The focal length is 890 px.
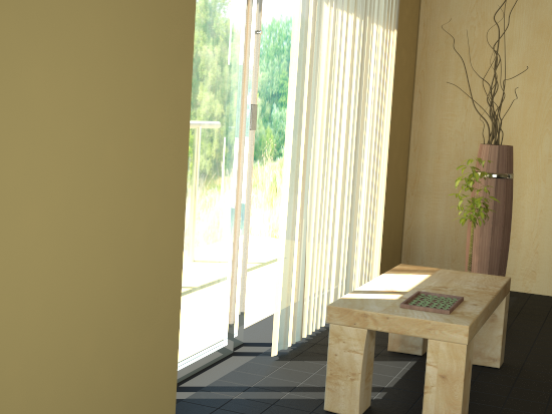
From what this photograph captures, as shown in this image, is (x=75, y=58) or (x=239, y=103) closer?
(x=75, y=58)

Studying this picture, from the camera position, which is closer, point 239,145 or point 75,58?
point 75,58

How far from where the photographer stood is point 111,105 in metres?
2.60

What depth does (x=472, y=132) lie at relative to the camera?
5.97 meters

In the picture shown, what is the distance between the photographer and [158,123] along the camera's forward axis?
2.86 metres

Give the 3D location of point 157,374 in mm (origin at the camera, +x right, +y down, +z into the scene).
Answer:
(-406, 571, 3025)

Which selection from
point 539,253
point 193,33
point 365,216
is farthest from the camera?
point 539,253

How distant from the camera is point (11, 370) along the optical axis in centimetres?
227

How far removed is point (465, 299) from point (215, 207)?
3.54 feet

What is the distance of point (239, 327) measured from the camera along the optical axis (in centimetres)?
415

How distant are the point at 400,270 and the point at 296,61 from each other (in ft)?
3.54

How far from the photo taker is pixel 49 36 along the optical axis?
2286 millimetres

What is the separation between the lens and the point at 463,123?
598 cm

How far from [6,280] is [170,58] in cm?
101

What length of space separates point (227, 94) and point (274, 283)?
7.22 ft

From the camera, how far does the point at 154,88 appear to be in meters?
2.82

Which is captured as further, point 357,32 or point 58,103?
point 357,32

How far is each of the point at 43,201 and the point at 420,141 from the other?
4111 mm

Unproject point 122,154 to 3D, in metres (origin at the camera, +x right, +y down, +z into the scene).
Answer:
(-0.46, -0.16, 2.68)

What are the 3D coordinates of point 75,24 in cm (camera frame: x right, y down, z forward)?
(-54, -50, 239)

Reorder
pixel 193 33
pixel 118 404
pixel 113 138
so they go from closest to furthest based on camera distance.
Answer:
pixel 113 138 < pixel 118 404 < pixel 193 33

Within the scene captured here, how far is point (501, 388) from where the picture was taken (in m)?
3.76

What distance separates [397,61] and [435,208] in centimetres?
108
